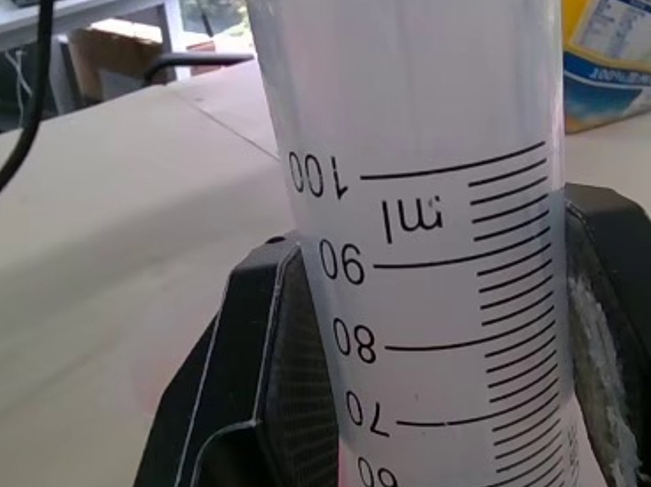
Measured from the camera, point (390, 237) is 7.7 cm away.
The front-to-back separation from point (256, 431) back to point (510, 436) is 2.4 cm.
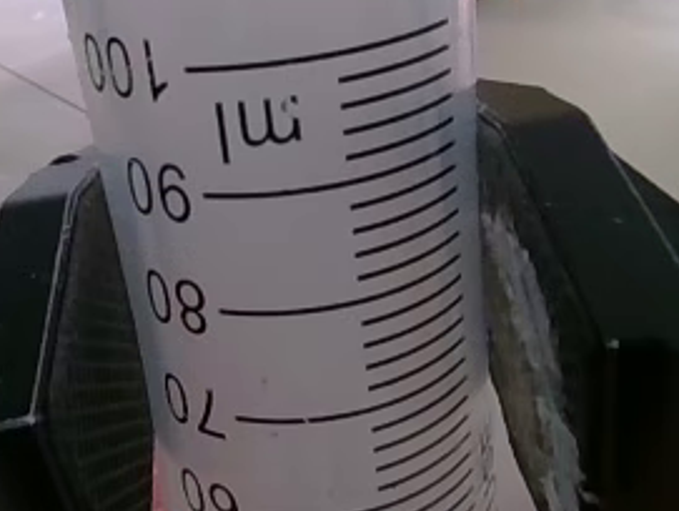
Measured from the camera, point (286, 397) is 8.9 cm away.
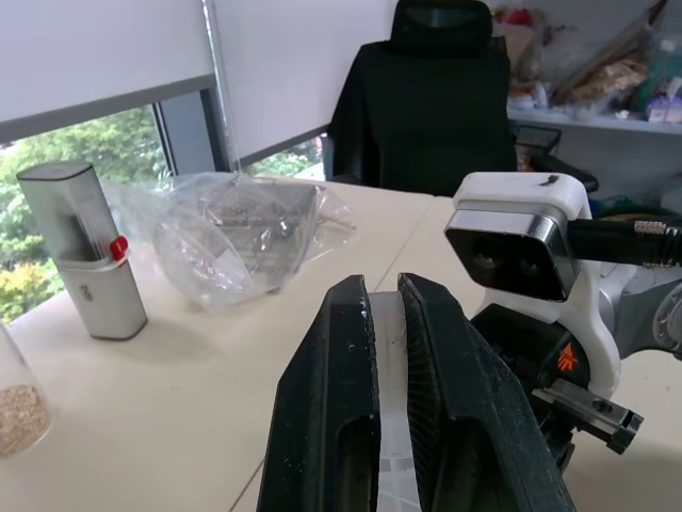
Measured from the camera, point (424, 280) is 9.4 cm away.
